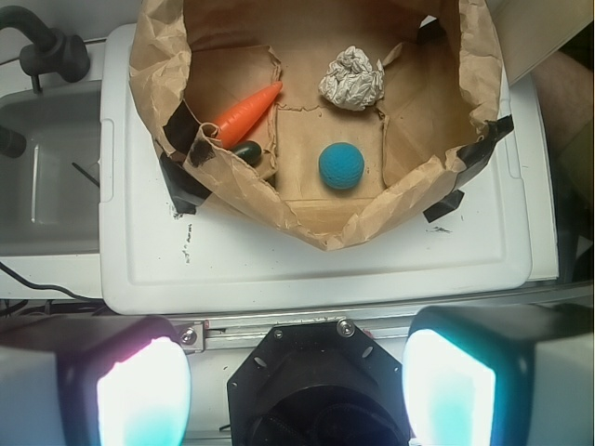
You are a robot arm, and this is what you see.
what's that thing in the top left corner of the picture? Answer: it's a dark faucet over a grey sink.
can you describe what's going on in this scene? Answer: an open brown paper bag sits on a white plastic surface, holding a carrot, a blue ball, a crumpled ball of paper and a dark green object. there's a grey sink off to the left, and parts of the gripper show along the bottom edge.
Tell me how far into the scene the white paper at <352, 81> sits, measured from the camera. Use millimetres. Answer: 260 mm
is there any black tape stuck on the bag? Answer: yes, there are pieces of black tape on it.
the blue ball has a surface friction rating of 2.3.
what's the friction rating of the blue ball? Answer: the blue ball's surface friction rating is 2.3.
